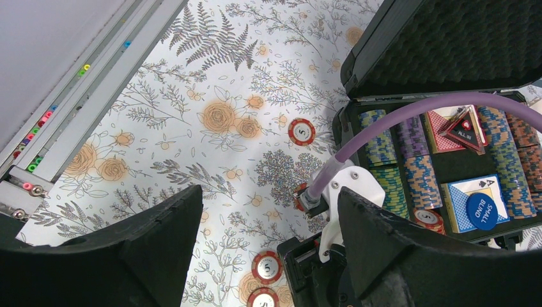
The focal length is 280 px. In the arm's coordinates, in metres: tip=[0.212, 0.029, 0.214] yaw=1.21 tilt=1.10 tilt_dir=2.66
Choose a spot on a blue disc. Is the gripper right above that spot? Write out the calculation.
Blue disc: pixel (482, 213)
Going straight down, the gripper lands at: (229, 205)
Offset right in the image ≈ 0.324 m
Offset up in the image ≈ -0.009 m
Image right, in the arm's axes = (cos(yaw), sin(yaw)) = (cos(1.21), sin(1.21)) = (0.353, 0.936)
Image up, in the arm's axes = (-sin(yaw), cos(yaw)) = (-0.936, 0.353)
Move = offset right · image right + offset up · image up = 0.324 · (0.353, 0.936) + (-0.009) · (-0.936, 0.353) = (0.123, 0.300) m
Target = tip + move = (0.212, 0.029) + (0.123, 0.300) = (0.335, 0.329) m
Length of the move = √(0.123² + 0.300²) = 0.324 m
Lined up (within 0.02 m)? 0.324 ≥ 0.02, so no
